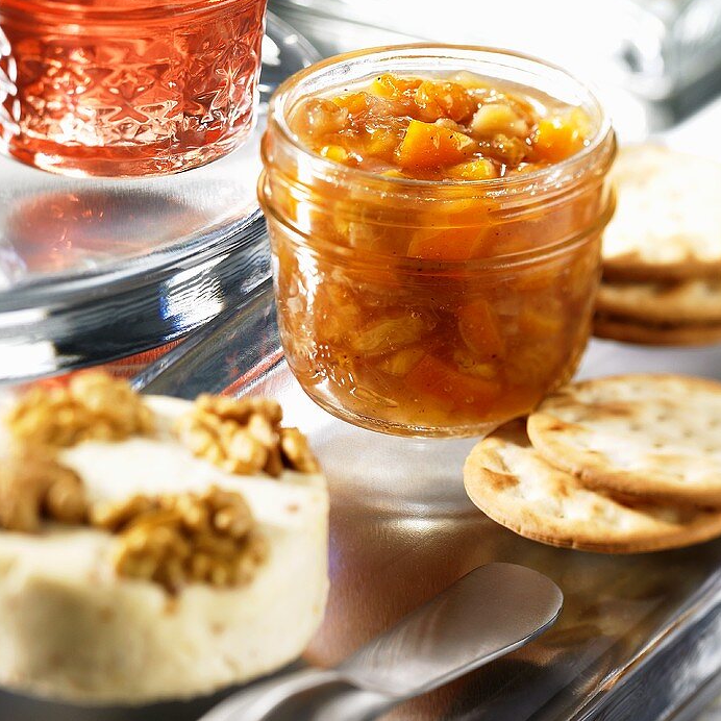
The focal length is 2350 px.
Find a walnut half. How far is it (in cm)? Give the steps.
Location: (185, 540)
Edges: (94, 522), (266, 545)
Size in pixels = sqrt((266 - 94)^2 + (545 - 522)^2) = 174 px
Physical size: about 2.9 cm
Depth = focal length * physical size / size in pixels = 2350 * 2.9 / 174 = 39.2 cm
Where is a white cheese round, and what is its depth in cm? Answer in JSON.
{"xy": [104, 611], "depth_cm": 38.2}
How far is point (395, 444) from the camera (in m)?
0.475
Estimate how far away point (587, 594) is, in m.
0.440
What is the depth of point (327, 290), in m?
0.455
